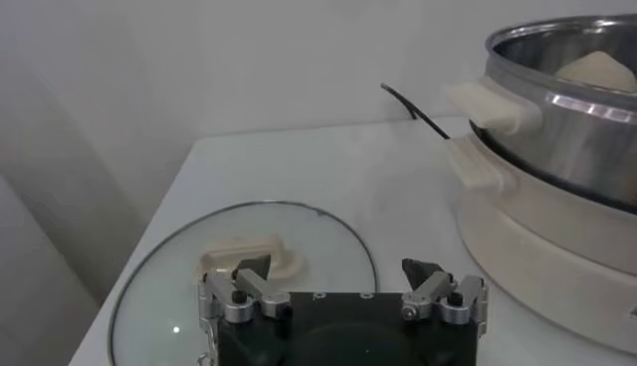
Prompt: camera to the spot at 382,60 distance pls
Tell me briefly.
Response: The z-distance from the camera to the spot at 382,60 is 61 centimetres.

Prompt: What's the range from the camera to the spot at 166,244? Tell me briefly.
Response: Measured from the camera, the spot at 166,244 is 42 centimetres away.

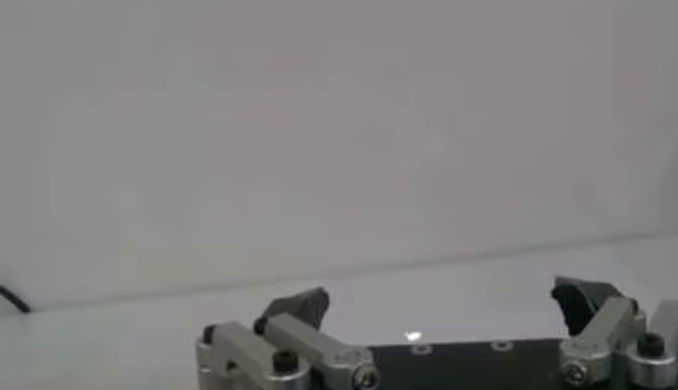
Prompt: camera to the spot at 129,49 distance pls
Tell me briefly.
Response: The z-distance from the camera to the spot at 129,49 is 56 centimetres.

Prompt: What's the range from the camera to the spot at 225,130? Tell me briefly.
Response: Measured from the camera, the spot at 225,130 is 57 centimetres away.

